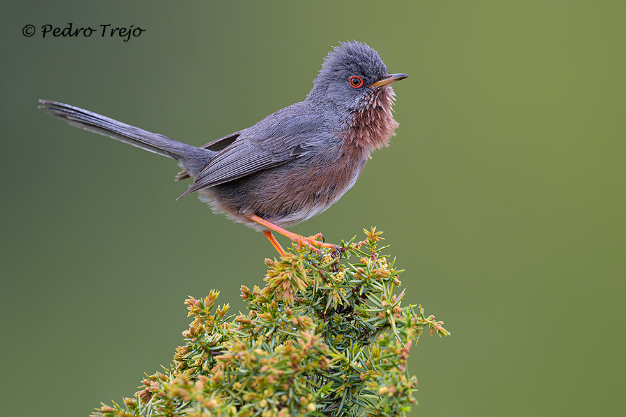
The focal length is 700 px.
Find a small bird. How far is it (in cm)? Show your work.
Location: (282, 148)
Endpoints: (49, 112), (396, 122)
Apparent size = sqrt((396 - 49)^2 + (122 - 112)^2) = 347 px
Real size ≈ 11.7 cm
Depth = focal length * real size / apparent size = 700 * 11.7 / 347 = 23.6 cm
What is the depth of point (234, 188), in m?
0.24
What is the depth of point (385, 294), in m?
0.16
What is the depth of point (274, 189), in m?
0.23
